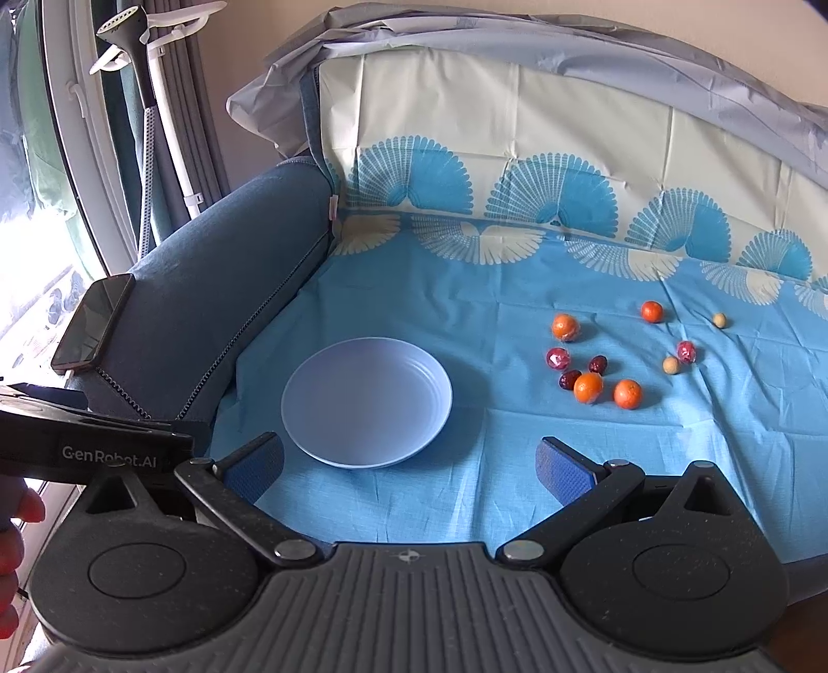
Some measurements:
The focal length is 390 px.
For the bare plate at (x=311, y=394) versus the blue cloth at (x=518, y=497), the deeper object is the bare plate.
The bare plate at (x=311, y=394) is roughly 19.5 centimeters across.
